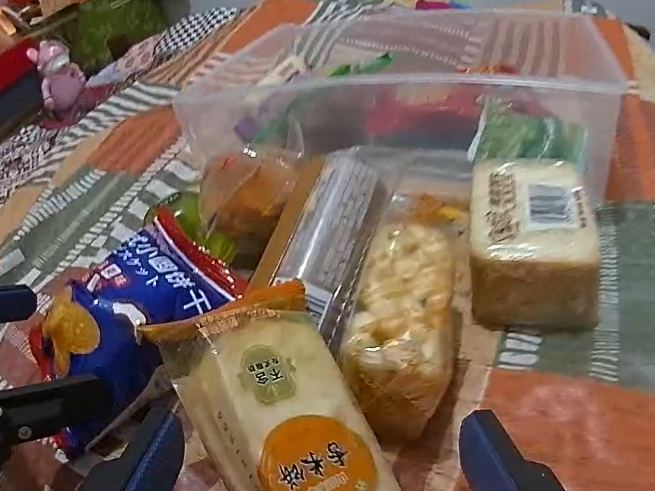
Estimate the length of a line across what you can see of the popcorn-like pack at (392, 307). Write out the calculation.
Actual size: about 3.5 cm
Opposite edges: (355, 297), (460, 326)
Apparent size = sqrt((460 - 355)^2 + (326 - 297)^2) = 109 px
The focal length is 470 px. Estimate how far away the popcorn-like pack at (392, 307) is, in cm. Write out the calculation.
Depth = focal length * actual size / apparent size = 470 * 3.5 / 109 = 15.1 cm
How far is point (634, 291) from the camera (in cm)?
17.3
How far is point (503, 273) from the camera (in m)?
0.166
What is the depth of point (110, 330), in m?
0.163
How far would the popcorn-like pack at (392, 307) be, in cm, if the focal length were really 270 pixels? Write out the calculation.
Depth = focal length * actual size / apparent size = 270 * 3.5 / 109 = 8.7 cm
